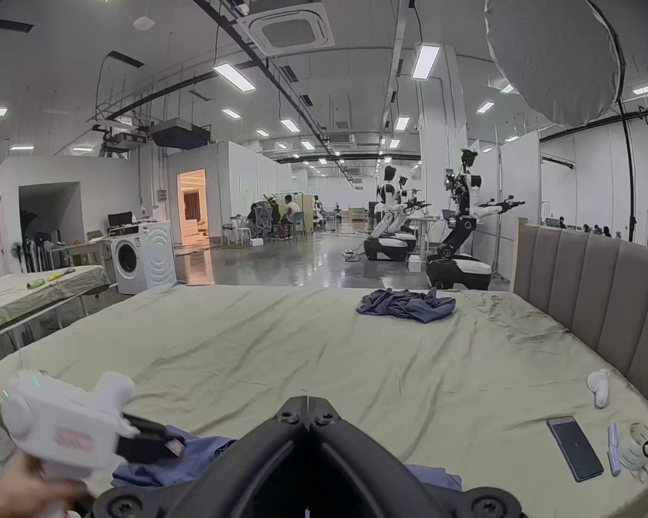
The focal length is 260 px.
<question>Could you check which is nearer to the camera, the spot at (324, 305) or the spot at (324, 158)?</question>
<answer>the spot at (324, 305)</answer>
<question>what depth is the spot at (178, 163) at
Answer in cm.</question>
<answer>approx. 720 centimeters</answer>
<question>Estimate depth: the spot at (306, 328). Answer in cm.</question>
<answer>approx. 81 centimeters</answer>
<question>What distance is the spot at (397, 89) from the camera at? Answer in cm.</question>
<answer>approx. 647 centimeters</answer>
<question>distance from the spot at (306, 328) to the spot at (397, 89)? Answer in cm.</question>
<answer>approx. 793 centimeters</answer>
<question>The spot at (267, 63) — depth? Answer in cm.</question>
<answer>approx. 413 centimeters</answer>
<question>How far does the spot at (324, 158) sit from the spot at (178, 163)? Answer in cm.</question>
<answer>approx. 458 centimeters</answer>
